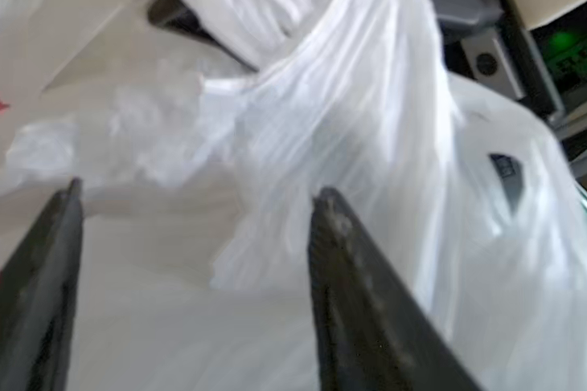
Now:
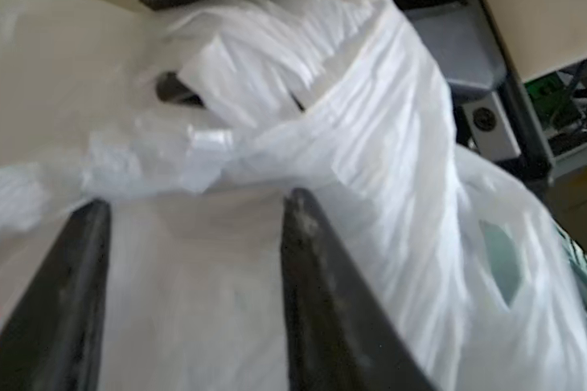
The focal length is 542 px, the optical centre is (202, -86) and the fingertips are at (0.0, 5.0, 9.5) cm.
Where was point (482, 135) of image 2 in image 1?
[484, 78]
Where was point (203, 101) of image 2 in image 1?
[203, 27]
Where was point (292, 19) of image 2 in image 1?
out of view
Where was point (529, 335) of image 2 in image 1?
[531, 249]
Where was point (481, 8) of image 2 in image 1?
out of view
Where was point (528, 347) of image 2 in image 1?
[530, 261]
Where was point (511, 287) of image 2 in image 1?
[511, 200]
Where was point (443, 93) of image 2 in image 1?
[429, 18]
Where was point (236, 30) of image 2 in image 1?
out of view
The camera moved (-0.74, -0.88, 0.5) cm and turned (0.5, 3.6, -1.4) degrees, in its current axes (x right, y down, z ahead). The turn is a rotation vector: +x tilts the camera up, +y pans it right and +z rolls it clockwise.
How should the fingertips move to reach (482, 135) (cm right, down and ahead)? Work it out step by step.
In image 1: (484, 78)
Lens distortion: small, but non-square pixels can throw off triangulation
Depth by eye ≈ 14.4 cm
Right of the camera ≈ 7.4 cm
Down from the camera ≈ 5.5 cm
Offset = (right, down, depth) - fingertips = (7.4, 5.5, 14.4) - (0.0, 5.0, 9.5) = (7.4, 0.5, 4.9) cm
Between the fingers? no
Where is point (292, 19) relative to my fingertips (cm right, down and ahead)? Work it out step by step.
In image 1: out of view, so can't triangulate
Depth by eye ≈ 10.5 cm
Right of the camera = (x - centre x) * depth / focal length = (292 - 202) * 10.5 / 542 = 1.7 cm
Down from the camera = (y - centre y) * depth / focal length = (19 - (-86)) * 10.5 / 542 = 2.0 cm
Offset = (right, down, depth) - fingertips = (1.7, 2.0, 10.5) - (0.0, 5.0, 9.5) = (1.7, -3.0, 1.0) cm
Between the fingers? no
